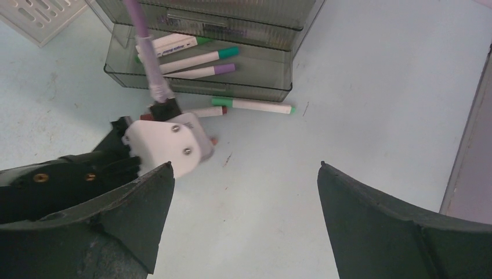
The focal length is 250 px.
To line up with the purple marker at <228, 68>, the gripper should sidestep left.
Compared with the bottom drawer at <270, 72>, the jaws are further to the left in the image.
